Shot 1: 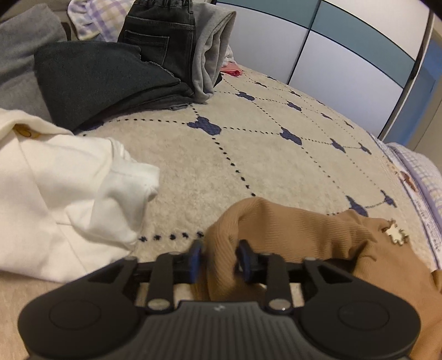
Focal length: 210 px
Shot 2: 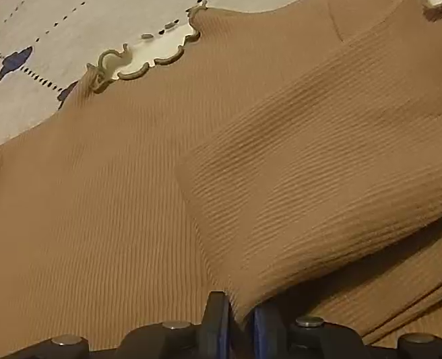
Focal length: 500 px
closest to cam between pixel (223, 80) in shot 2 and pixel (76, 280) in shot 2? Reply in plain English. Measured from the camera, the closer of pixel (223, 80) in shot 2 and pixel (76, 280) in shot 2 is pixel (76, 280) in shot 2.
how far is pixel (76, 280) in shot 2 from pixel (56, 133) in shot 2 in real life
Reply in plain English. A straight line from pixel (56, 133) in shot 2 to pixel (76, 280) in shot 2 would be 13.5 cm long.
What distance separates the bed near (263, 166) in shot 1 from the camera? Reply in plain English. The distance from the camera to the bed near (263, 166) in shot 1 comes out to 30.7 cm.
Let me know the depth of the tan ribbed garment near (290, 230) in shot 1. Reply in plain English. The estimated depth of the tan ribbed garment near (290, 230) in shot 1 from the camera is 17.1 cm.
